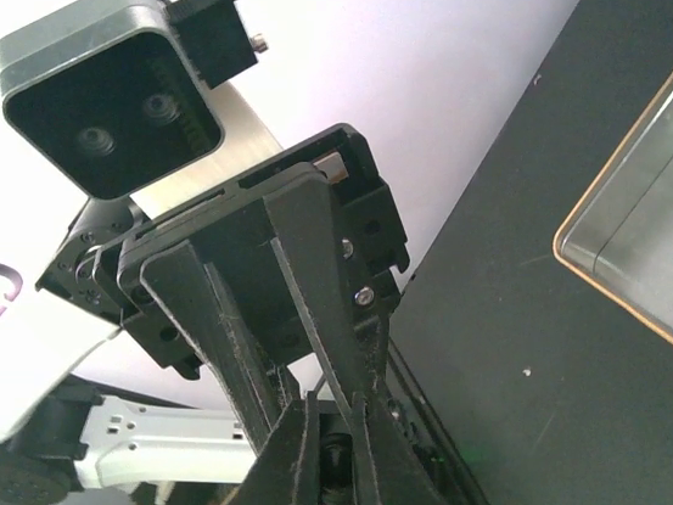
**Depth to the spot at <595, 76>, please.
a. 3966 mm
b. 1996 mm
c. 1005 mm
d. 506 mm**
d

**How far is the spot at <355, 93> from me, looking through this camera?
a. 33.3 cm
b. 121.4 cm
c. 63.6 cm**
c

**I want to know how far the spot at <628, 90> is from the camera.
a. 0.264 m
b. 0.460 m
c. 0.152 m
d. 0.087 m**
b

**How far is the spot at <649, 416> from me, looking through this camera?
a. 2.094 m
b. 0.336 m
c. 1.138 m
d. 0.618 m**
b

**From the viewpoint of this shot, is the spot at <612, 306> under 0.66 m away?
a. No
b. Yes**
b

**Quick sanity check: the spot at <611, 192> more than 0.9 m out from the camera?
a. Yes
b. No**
b

